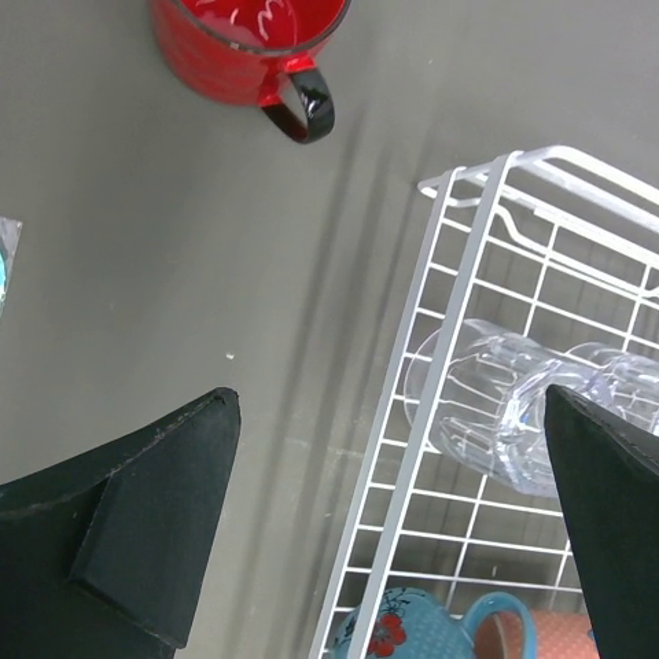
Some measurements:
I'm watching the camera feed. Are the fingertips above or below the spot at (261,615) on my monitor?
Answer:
Above
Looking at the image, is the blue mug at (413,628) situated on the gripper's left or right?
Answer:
right
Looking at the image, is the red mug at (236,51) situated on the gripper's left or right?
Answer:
left
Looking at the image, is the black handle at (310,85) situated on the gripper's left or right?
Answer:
left
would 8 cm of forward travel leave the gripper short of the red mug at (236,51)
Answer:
Yes
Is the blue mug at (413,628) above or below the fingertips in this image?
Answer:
Below
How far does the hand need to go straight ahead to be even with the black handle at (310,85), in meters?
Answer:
0.157
